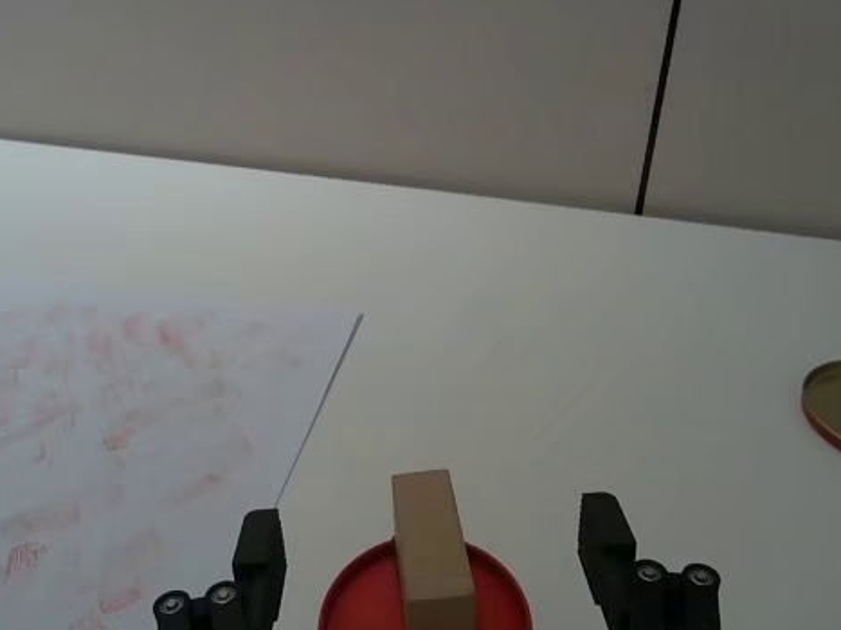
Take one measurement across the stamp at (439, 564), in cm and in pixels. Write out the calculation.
Real span: about 1.9 cm
Edge pixels: (399, 570), (469, 561)
Span in the image = sqrt((469 - 399)^2 + (570 - 561)^2) = 71 px
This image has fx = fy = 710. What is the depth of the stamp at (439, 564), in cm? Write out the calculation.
Depth = focal length * real span / span in the image = 710 * 1.9 / 71 = 19.0 cm
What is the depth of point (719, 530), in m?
0.255
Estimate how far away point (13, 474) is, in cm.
26.8
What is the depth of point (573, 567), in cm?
24.0
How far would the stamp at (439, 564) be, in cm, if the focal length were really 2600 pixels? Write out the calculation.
Depth = focal length * real span / span in the image = 2600 * 1.9 / 71 = 69.6 cm
